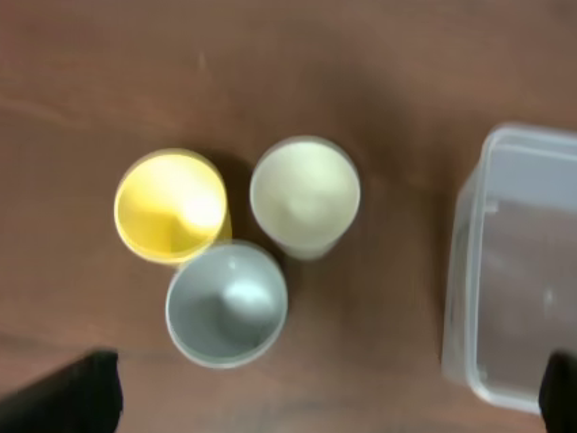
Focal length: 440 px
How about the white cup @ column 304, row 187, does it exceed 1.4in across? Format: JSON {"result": true}
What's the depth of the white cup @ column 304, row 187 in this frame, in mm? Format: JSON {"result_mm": 321}
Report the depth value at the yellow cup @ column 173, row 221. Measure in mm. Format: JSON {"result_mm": 374}
